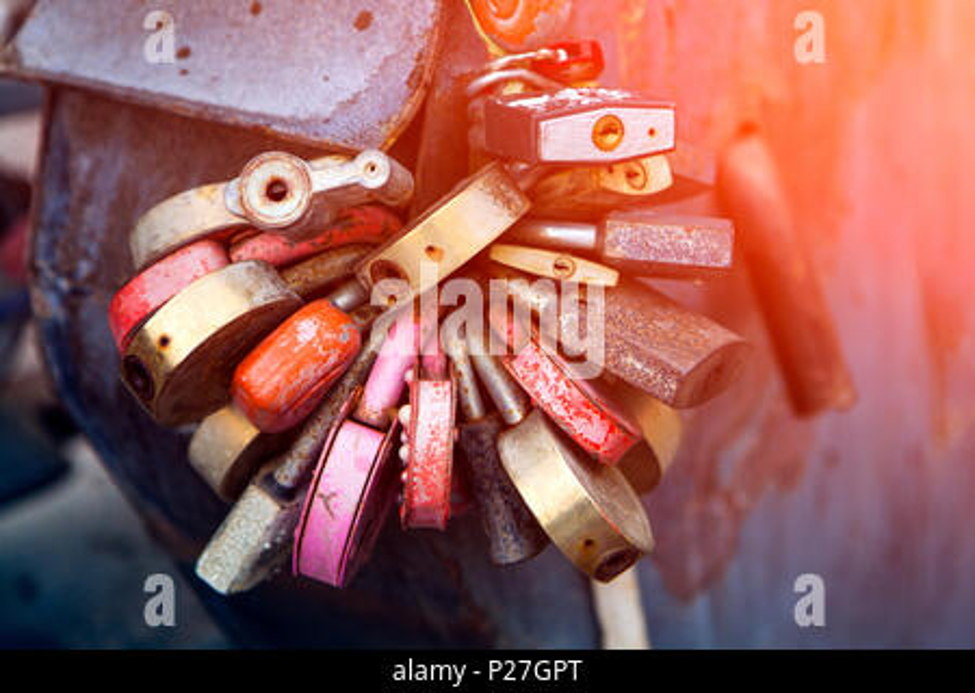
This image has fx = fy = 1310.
distance the red padlock located at 430,442 to the spot at pixel 92,141 - 0.184 metres
viewer distance to the pink padlock located at 356,468 - 0.358 metres
Euclidean the spot at pixel 248,276–the padlock body located at 577,126 - 0.097 metres
